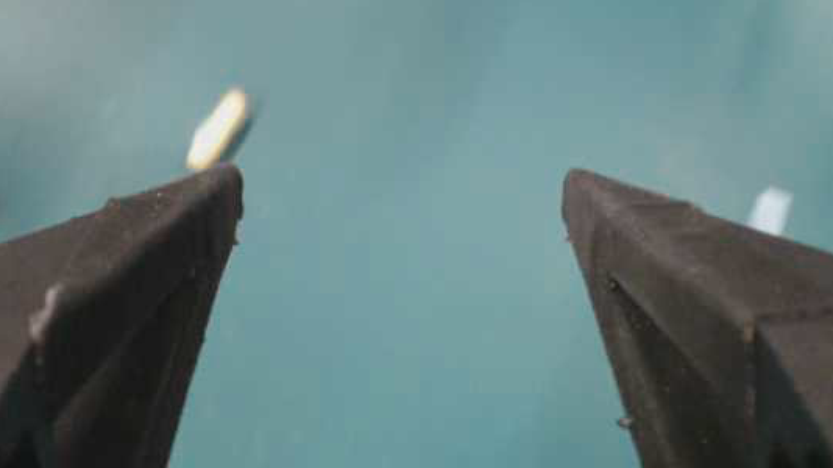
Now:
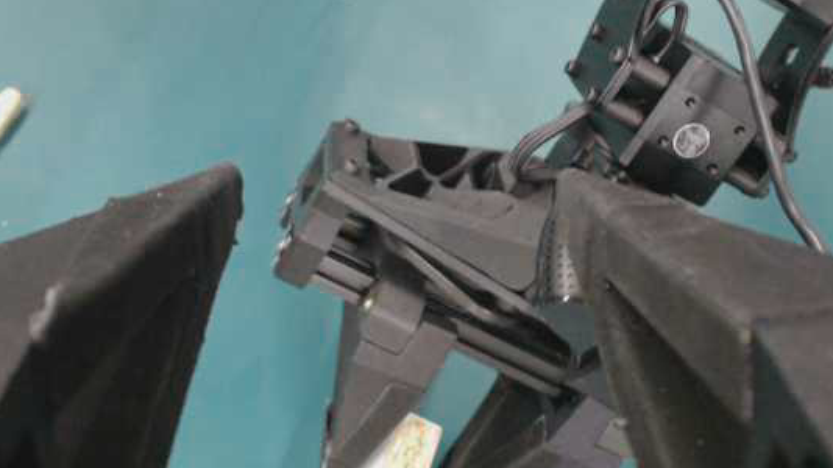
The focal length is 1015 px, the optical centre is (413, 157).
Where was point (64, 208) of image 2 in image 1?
[294, 238]
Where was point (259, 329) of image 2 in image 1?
[520, 389]
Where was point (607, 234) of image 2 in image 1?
on the gripper
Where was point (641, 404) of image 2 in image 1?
on the gripper
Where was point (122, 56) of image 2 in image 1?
[356, 55]
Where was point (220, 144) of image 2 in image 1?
[470, 159]
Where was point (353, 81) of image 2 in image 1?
[623, 81]
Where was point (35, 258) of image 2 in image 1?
on the gripper
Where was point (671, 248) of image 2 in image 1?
on the gripper
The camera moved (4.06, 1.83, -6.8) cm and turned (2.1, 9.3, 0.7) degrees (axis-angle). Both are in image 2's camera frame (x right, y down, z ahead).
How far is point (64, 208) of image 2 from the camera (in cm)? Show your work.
Same point in image 1: (294, 238)
Lens distortion: small
Corrected for the turn = (294, 238) rotated by (-2.1, -9.3, -0.7) degrees = (123, 282)
Parallax in y = 282 - 208 = 74 px
Pixels from centre = 282 - 157 = 125 px
Depth = (focal length * move down - pixels from centre * move ahead) / parallax = (1015 * 1.83 - 125 * (-6.8)) / 74 = (1857.45 - (-850)) / 74 = 2707.45 / 74 = 36.6 cm
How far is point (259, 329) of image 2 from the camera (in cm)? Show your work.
Same point in image 1: (520, 389)
Lens distortion: small
Corrected for the turn = (520, 389) rotated by (-2.1, -9.3, -0.7) degrees = (358, 427)
Parallax in x = 358 - 259 = 99 px
Pixels from centre = 358 - 413 = -55 px
Depth = (focal length * move right - pixels from centre * move ahead) / parallax = (1015 * 4.06 - (-55) * (-6.8)) / 99 = (4120.9 - 374) / 99 = 3746.9 / 99 = 37.8 cm
